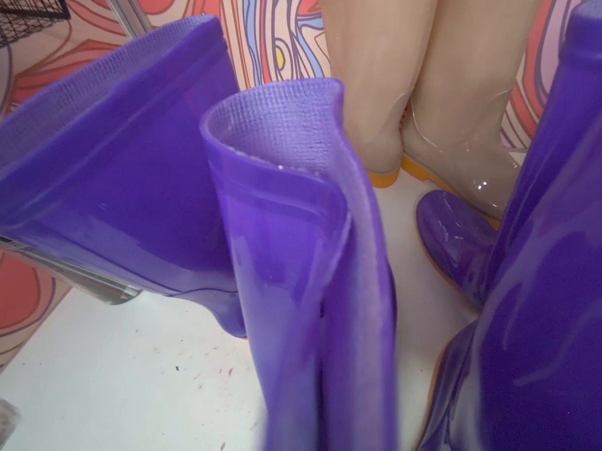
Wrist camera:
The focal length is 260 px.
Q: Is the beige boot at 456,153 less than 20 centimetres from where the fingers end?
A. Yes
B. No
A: B
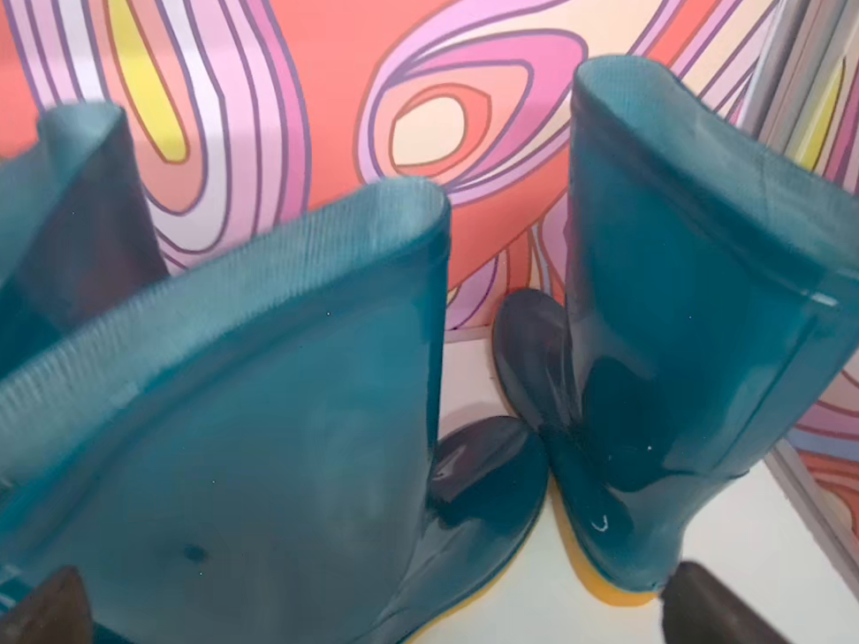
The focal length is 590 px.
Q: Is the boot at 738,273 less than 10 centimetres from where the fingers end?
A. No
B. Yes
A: A
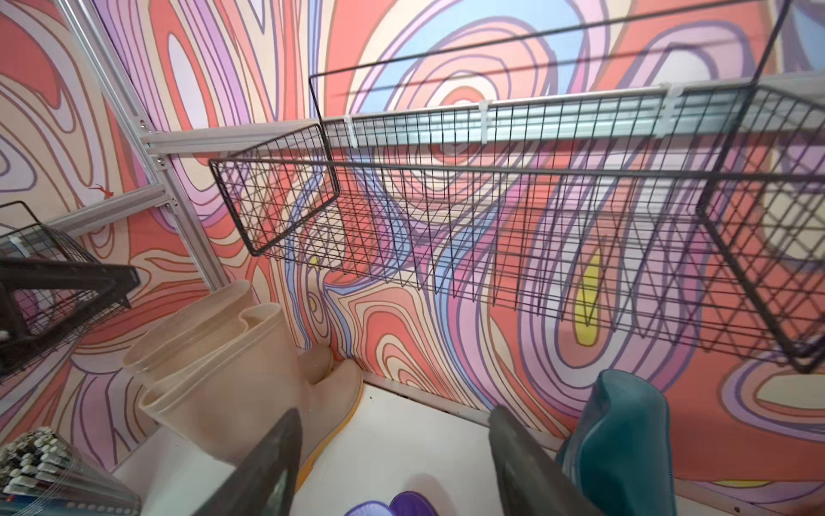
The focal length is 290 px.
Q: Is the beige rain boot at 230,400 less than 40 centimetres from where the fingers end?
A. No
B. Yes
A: B
